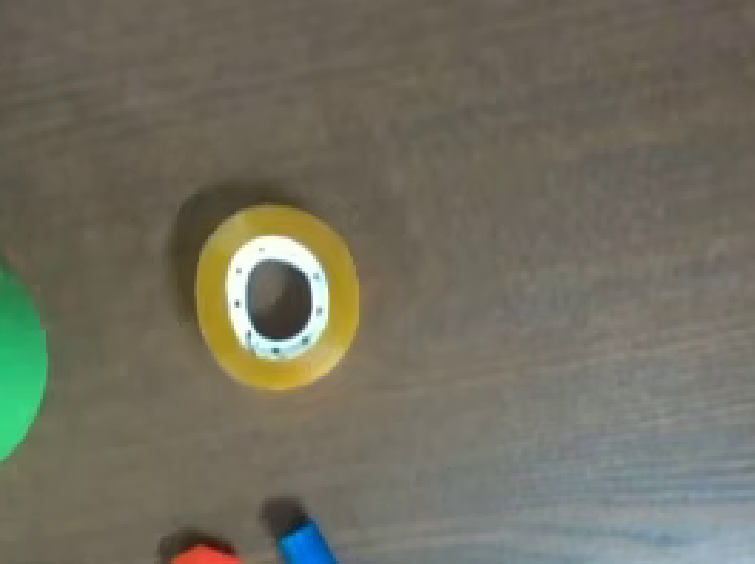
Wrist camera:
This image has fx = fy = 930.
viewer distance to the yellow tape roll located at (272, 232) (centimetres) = 28.9
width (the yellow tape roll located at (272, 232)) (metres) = 0.050
